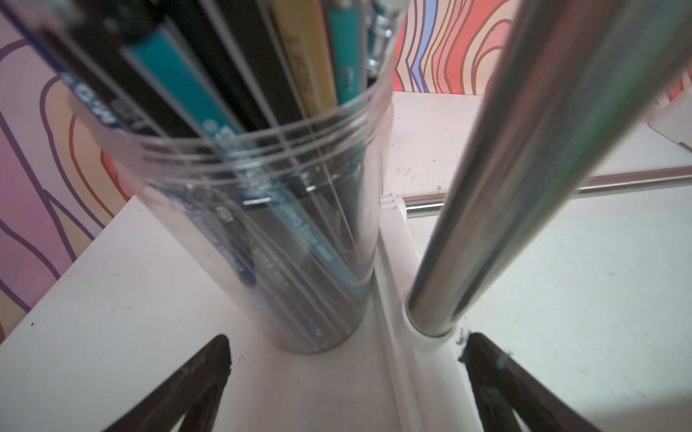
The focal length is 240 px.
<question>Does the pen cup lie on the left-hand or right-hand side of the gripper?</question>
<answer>left</answer>
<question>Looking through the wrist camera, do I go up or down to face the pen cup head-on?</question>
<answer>up</answer>
